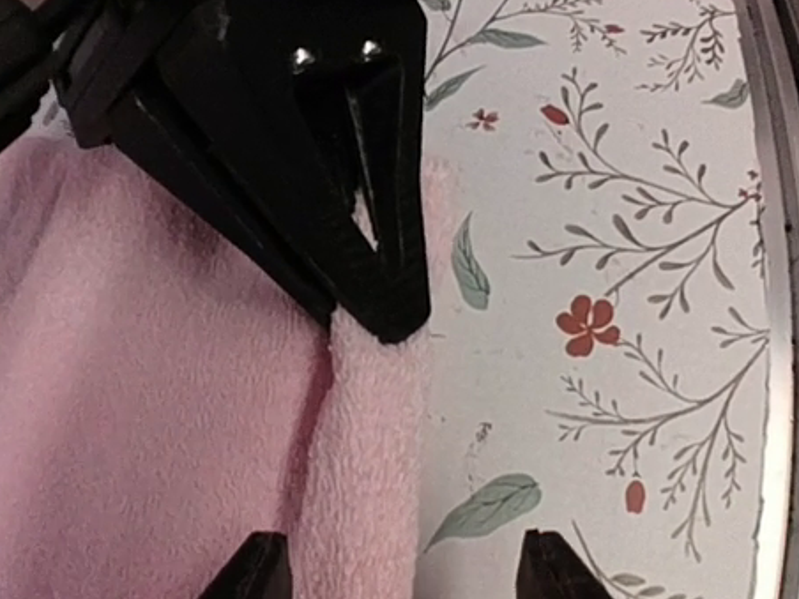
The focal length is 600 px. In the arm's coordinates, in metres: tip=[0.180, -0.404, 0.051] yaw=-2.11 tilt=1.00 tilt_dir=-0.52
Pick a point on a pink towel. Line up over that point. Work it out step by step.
Pink towel: pixel (87, 396)
Spot straight below the gripper: (409, 565)
Offset right in the picture ≈ -0.089 m
Offset up in the picture ≈ 0.039 m
Picture right, in the arm's axes = (cos(yaw), sin(yaw)) = (cos(-2.11), sin(-2.11)) = (-0.513, -0.858)
Picture up, in the arm's axes = (-sin(yaw), cos(yaw)) = (0.858, -0.513)
Move = offset right * picture right + offset up * picture up = -0.089 * (-0.513, -0.858) + 0.039 * (0.858, -0.513) = (0.079, 0.056) m
New position = tip + move = (0.180, -0.404) + (0.079, 0.056) = (0.259, -0.348) m
Length of the move = sqrt(0.079^2 + 0.056^2) = 0.097 m
Lined up before the move (within 0.02 m)? 0.097 >= 0.02, so no
